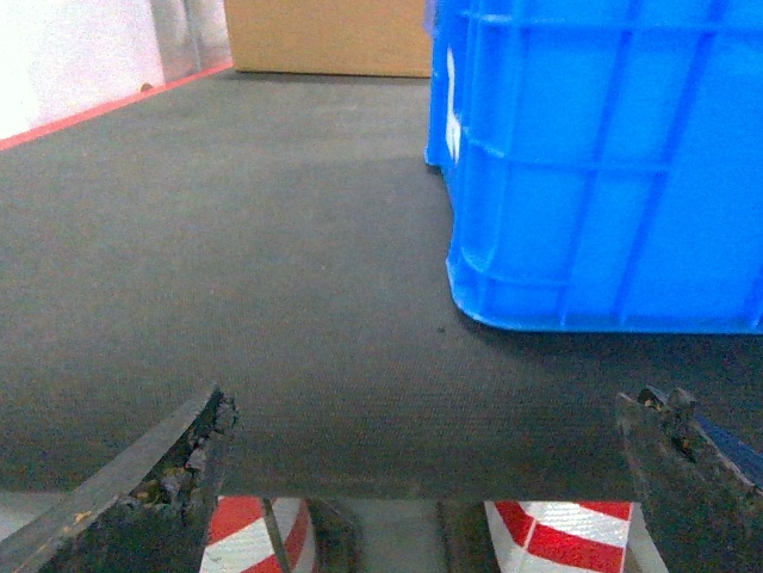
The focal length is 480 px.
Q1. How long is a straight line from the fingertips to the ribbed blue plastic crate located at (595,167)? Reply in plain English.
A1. Close to 138 millimeters.

